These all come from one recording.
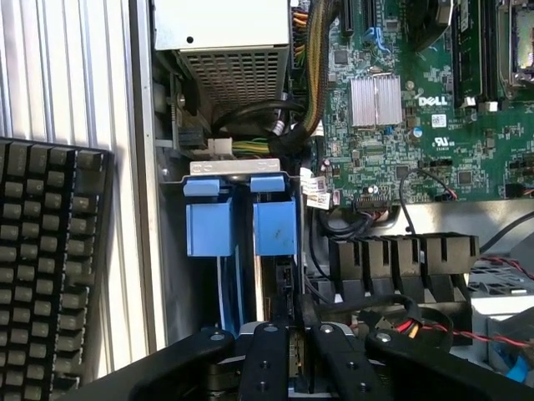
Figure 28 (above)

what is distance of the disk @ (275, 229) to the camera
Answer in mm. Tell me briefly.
The disk @ (275, 229) lies at roughly 163 mm from the camera.
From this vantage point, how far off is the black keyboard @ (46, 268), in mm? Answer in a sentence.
In this image, the depth of the black keyboard @ (46, 268) is roughly 289 mm.
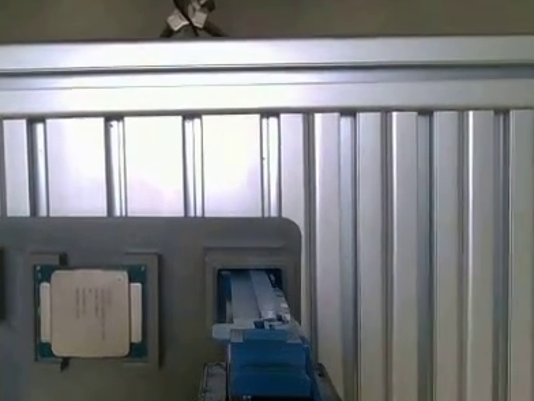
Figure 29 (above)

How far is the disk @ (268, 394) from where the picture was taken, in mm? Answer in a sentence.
Seen from the camera, the disk @ (268, 394) lies at a depth of 120 mm.
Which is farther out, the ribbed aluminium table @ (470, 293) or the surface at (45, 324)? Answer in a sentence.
Of the ribbed aluminium table @ (470, 293) and the surface at (45, 324), the more remote from the camera is the ribbed aluminium table @ (470, 293).
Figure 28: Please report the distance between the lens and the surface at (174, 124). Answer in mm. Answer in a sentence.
The range from the camera to the surface at (174, 124) is 172 mm.
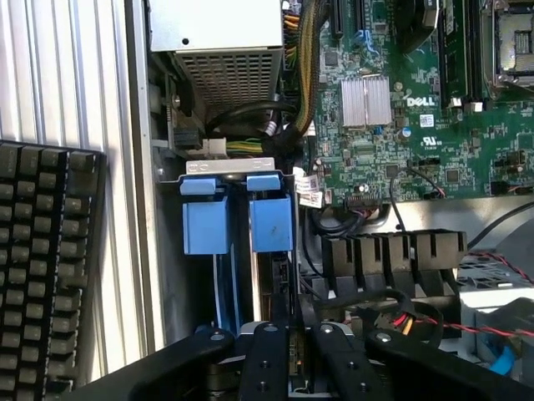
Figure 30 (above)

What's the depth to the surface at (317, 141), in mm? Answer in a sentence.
The range from the camera to the surface at (317, 141) is 306 mm.
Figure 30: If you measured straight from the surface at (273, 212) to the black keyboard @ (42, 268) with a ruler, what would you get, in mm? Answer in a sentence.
The real-world distance between the surface at (273, 212) and the black keyboard @ (42, 268) is approximately 239 mm.
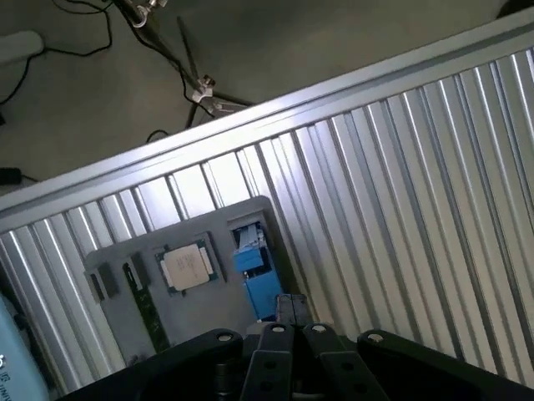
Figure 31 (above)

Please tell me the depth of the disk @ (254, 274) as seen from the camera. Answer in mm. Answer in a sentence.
The z-distance from the camera to the disk @ (254, 274) is 197 mm.
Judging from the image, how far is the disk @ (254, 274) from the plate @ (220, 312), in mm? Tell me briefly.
The disk @ (254, 274) and the plate @ (220, 312) are 179 mm apart.
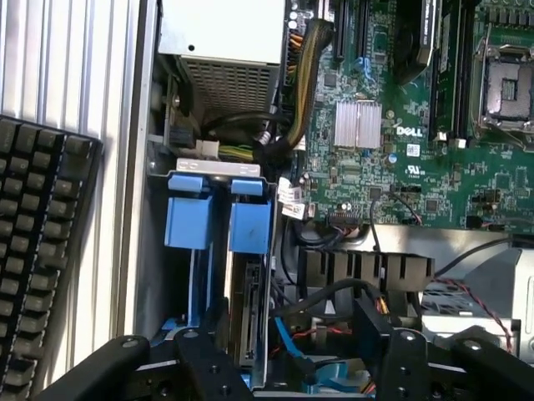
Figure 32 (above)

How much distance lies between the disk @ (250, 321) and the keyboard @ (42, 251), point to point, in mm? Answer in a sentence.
Taking depth into account, the disk @ (250, 321) and the keyboard @ (42, 251) are 223 mm apart.
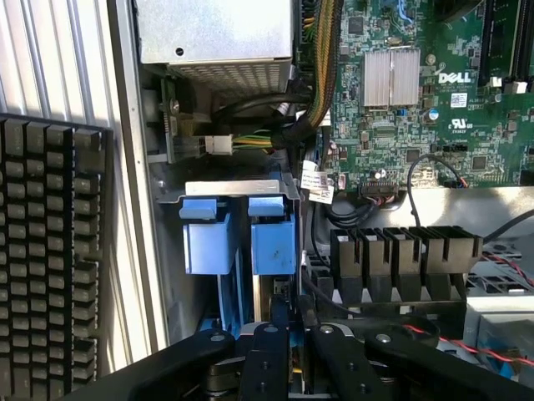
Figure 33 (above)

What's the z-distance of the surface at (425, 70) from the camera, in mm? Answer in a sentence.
Along the camera's viewing axis, the surface at (425, 70) is 270 mm out.
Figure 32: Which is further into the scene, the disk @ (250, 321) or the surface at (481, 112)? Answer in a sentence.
Of the pair the disk @ (250, 321) and the surface at (481, 112), the one farther out is the surface at (481, 112).
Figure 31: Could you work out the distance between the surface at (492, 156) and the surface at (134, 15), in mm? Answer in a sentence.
The distance from the surface at (492, 156) to the surface at (134, 15) is 436 mm.
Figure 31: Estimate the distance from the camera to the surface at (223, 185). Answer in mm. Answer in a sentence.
The surface at (223, 185) has a depth from the camera of 347 mm.
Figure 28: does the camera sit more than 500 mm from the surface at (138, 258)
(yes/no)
No.
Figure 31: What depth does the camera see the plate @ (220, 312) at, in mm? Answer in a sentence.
Relative to the camera, the plate @ (220, 312) sits at a depth of 354 mm.
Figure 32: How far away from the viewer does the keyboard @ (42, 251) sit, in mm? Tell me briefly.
The keyboard @ (42, 251) lies at roughly 292 mm from the camera.
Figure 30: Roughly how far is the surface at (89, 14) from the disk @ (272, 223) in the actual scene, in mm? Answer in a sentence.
From the surface at (89, 14) to the disk @ (272, 223) it is 303 mm.
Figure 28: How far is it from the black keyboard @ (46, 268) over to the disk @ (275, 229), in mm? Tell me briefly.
The black keyboard @ (46, 268) and the disk @ (275, 229) are 240 mm apart.
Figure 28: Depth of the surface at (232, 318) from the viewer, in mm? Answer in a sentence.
The camera is separated from the surface at (232, 318) by 200 mm.
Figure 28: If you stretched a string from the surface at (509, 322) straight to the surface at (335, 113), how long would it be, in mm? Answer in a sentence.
In the real scene, the surface at (509, 322) and the surface at (335, 113) are separated by 204 mm, point to point.
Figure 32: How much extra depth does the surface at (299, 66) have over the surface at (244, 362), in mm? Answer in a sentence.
The front-to-back separation from the surface at (244, 362) back to the surface at (299, 66) is 55 mm.
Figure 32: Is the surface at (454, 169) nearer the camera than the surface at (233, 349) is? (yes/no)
No.
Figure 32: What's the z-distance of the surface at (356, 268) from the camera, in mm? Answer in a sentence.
Relative to the camera, the surface at (356, 268) sits at a depth of 248 mm.
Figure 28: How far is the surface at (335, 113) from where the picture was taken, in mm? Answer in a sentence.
The picture puts the surface at (335, 113) at a depth of 299 mm.
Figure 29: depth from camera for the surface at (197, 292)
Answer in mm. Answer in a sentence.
The estimated depth of the surface at (197, 292) from the camera is 266 mm.
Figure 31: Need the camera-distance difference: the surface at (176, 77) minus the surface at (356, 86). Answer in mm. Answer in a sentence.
Taking the surface at (356, 86) as the reference, the surface at (176, 77) is farther away by 785 mm.
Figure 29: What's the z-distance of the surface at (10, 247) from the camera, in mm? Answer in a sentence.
From the lens, the surface at (10, 247) is about 254 mm away.
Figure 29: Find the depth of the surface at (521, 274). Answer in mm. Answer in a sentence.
Along the camera's viewing axis, the surface at (521, 274) is 289 mm out.
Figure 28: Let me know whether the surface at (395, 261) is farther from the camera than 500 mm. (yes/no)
No.
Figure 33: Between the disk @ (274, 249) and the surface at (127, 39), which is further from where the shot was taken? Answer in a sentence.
From the camera's viewpoint, the farther of the surface at (127, 39) and the disk @ (274, 249) is the disk @ (274, 249).
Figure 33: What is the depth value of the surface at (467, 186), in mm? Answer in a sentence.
Along the camera's viewing axis, the surface at (467, 186) is 272 mm out.
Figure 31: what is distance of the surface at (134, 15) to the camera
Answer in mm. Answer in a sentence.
Seen from the camera, the surface at (134, 15) lies at a depth of 385 mm.
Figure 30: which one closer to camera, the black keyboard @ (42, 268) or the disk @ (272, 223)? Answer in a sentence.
Of the black keyboard @ (42, 268) and the disk @ (272, 223), nearest the camera position is the disk.
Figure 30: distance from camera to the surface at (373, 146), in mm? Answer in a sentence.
The surface at (373, 146) has a depth from the camera of 307 mm.
